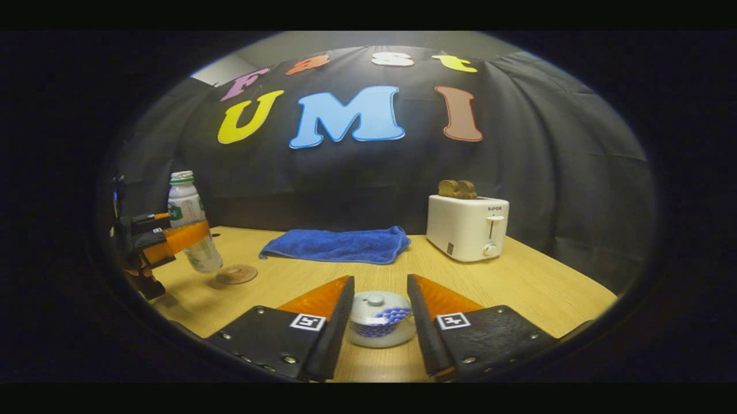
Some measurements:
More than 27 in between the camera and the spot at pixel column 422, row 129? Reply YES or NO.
NO.
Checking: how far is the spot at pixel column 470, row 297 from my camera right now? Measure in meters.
The depth is 0.21 m.
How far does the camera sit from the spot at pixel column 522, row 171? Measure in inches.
It's 17 in away.
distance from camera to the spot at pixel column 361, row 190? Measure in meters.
Depth: 0.55 m.
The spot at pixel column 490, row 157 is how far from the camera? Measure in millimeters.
Approximately 488 mm.
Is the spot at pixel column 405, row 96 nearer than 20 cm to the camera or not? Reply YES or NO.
NO.
